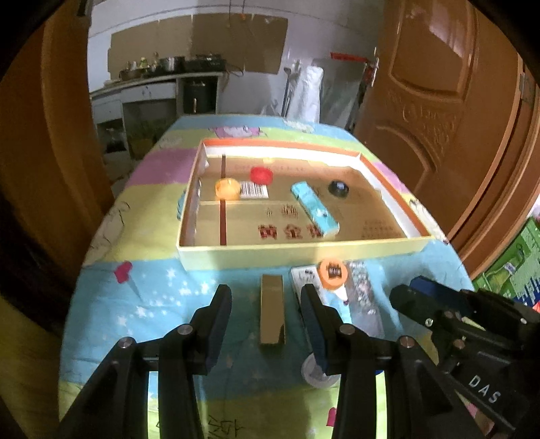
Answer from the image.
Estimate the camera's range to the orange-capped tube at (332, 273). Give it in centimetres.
18.2 centimetres

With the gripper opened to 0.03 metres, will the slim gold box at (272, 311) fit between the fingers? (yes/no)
Yes

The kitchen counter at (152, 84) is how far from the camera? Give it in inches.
41.9 inches

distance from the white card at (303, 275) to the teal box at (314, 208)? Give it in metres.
0.091 metres

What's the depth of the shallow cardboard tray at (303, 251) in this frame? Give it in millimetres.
178 millimetres

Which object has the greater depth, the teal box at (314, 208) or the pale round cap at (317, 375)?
The teal box

